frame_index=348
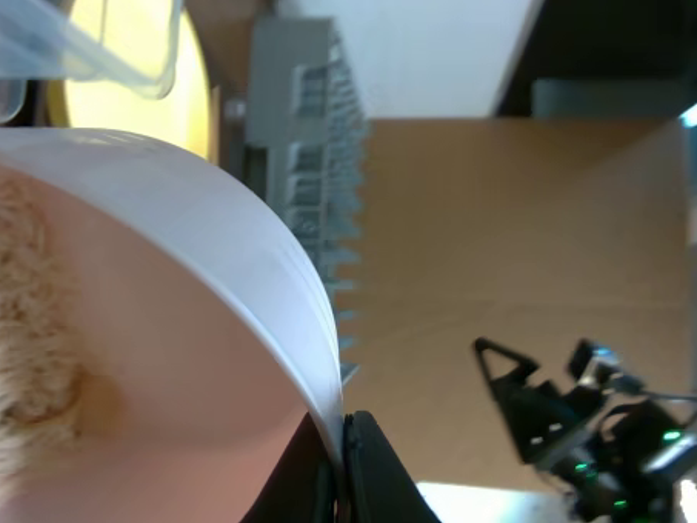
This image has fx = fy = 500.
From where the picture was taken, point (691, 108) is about 42.9 in away.
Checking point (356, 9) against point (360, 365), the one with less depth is point (356, 9).
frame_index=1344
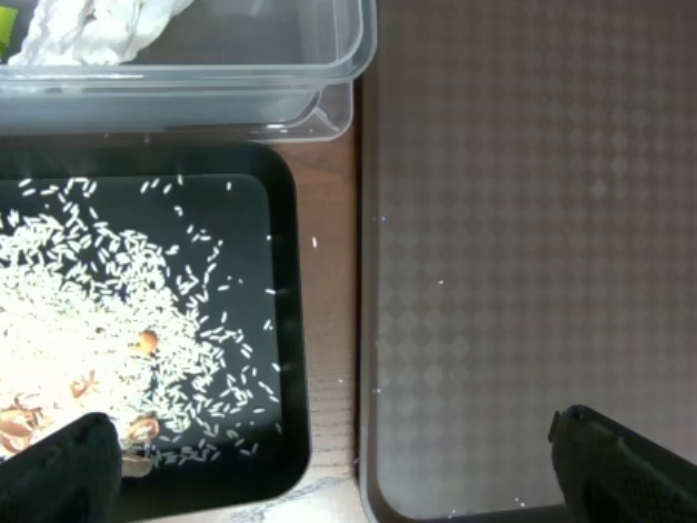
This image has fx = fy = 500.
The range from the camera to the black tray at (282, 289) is 11.7 in.
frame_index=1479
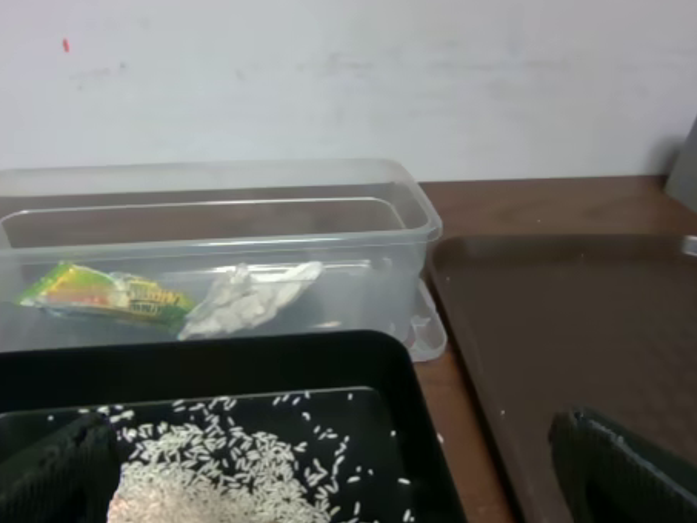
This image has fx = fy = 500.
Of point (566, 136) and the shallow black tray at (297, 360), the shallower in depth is the shallow black tray at (297, 360).
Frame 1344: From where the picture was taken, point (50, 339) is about 10.4 in away.
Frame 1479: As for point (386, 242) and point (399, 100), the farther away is point (399, 100).
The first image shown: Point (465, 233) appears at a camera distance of 43.8 in.
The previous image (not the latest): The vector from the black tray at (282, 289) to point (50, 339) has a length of 5.1 in.
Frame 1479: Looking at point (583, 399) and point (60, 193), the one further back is point (60, 193).
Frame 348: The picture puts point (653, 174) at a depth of 42.9 in.
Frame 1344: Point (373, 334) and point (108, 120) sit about 7.5 in from each other.
